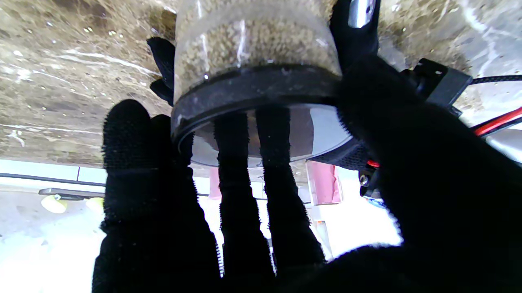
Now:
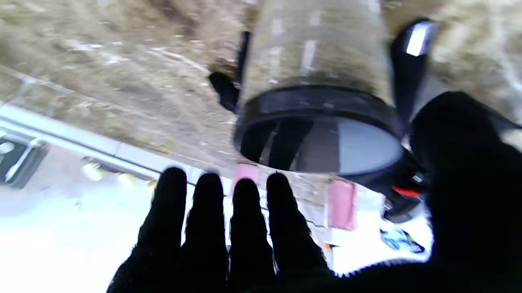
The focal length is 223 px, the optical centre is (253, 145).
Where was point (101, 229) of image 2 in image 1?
[80, 263]
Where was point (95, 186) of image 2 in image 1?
[61, 219]
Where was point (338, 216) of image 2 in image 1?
[323, 191]
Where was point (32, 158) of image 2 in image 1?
out of view
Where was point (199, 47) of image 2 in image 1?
[118, 39]
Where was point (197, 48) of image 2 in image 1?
[117, 41]
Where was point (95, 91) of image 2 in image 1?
[19, 116]
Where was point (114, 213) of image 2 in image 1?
[90, 242]
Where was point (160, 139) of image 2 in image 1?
hidden
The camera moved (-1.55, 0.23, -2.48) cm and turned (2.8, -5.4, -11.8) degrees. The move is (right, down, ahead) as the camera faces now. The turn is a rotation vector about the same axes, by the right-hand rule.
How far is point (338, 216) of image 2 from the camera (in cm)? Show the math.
Same point in image 1: (323, 191)
Lens distortion: small
Corrected for the turn = (323, 191) rotated by (-2.8, 5.4, 11.8) degrees = (335, 220)
Disparity in y = 220 − 216 = 4 px, too small to triangulate
Depth by eye ≈ 42.4 cm
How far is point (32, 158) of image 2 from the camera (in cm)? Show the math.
Same point in image 1: out of view, so can't triangulate
Depth by eye ≈ 46.8 cm
